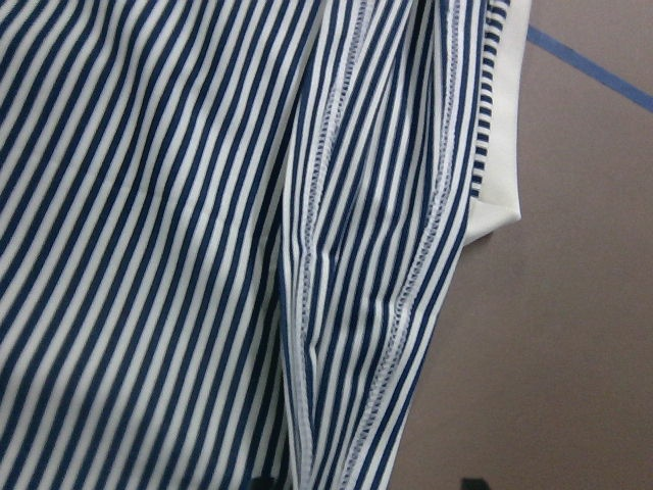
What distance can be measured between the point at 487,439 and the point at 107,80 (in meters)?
0.212

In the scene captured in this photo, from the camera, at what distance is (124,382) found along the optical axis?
0.529 ft

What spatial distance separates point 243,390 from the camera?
0.173 m

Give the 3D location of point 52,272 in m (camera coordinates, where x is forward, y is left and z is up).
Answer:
(0.162, 0.094, -0.010)

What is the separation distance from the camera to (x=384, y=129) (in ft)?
0.678

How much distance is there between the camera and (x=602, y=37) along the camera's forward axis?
270 millimetres

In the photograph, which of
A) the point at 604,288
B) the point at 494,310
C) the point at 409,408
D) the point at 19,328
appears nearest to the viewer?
the point at 19,328

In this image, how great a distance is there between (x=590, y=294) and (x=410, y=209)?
108 mm

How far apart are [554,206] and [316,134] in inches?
5.05

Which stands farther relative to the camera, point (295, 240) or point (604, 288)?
point (604, 288)

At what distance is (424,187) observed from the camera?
200 mm

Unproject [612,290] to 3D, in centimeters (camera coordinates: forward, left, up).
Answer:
(23.8, -14.4, -2.4)

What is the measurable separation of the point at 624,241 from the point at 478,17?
5.40 inches

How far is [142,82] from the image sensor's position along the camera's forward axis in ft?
0.591

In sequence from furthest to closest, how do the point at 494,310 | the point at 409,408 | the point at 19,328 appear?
the point at 494,310 > the point at 409,408 > the point at 19,328

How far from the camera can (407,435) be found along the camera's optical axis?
192 millimetres

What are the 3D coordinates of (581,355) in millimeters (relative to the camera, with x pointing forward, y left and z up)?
(225, -121, -54)

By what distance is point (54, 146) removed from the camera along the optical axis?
169 millimetres

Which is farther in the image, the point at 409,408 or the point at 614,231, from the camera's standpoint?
the point at 614,231

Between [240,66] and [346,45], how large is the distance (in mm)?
48

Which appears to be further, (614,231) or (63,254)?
(614,231)

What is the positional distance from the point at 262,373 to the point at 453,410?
8.4 centimetres

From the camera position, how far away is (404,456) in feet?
0.622
